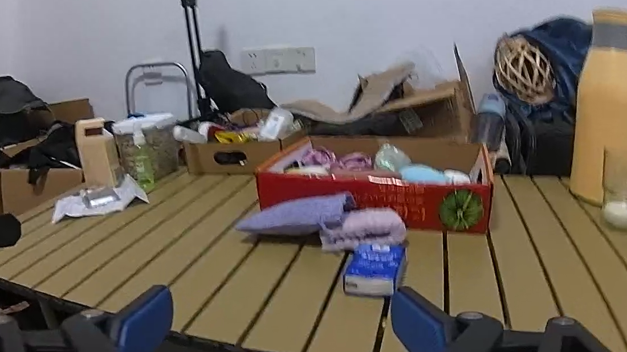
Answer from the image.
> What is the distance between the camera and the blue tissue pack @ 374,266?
41.2 centimeters
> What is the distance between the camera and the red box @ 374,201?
53.8 centimeters
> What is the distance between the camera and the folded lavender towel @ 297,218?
50.4 centimeters
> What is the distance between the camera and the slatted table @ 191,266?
49.1 centimeters
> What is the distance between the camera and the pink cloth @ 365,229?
48.2 centimeters
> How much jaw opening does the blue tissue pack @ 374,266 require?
6.0 centimeters
